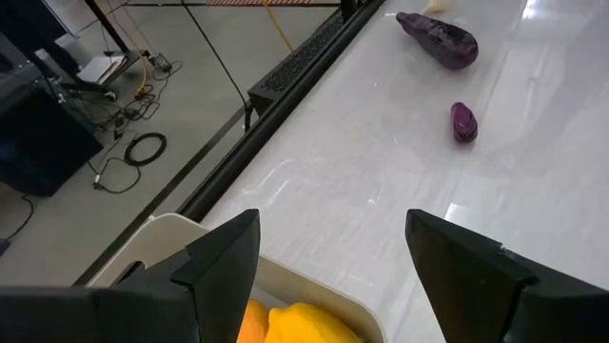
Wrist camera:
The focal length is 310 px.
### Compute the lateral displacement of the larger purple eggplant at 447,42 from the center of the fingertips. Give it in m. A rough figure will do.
0.16 m right

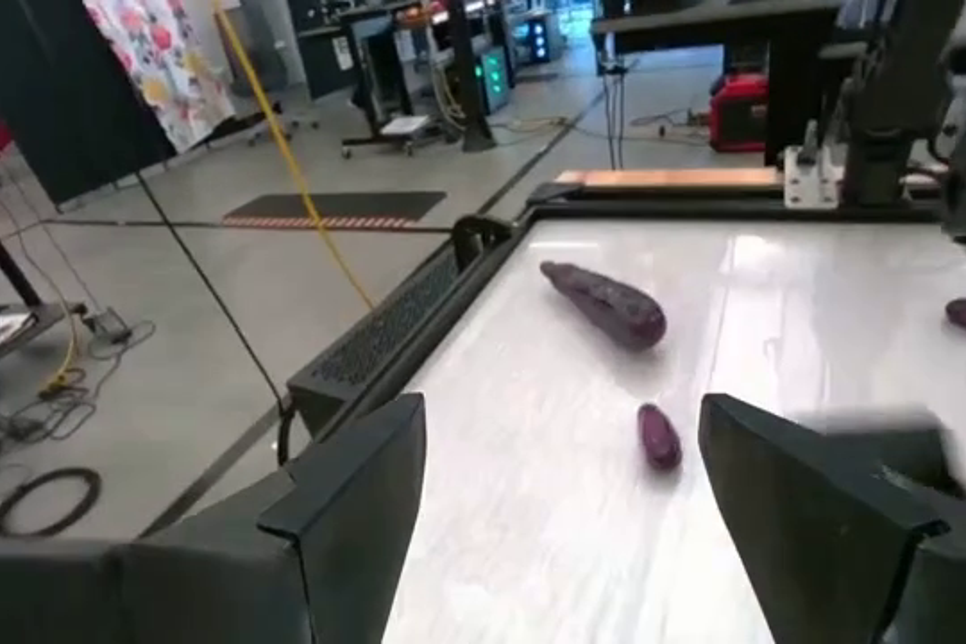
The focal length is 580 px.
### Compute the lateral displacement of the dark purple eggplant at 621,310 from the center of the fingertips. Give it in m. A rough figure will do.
0.07 m right

